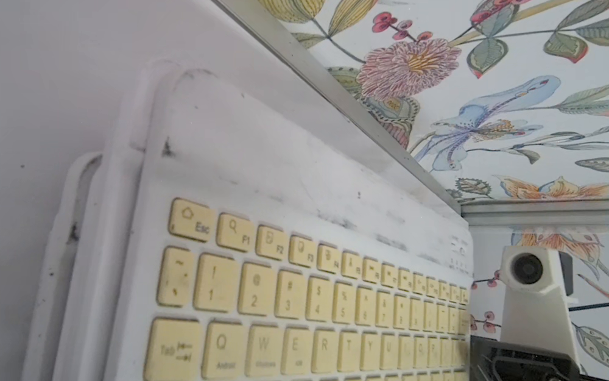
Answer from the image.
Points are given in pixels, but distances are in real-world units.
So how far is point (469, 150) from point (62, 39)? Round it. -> 52 cm
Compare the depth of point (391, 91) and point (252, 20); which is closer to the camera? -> Point (252, 20)
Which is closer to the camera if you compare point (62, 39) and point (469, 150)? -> Point (62, 39)
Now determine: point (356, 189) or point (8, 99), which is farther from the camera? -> Point (356, 189)
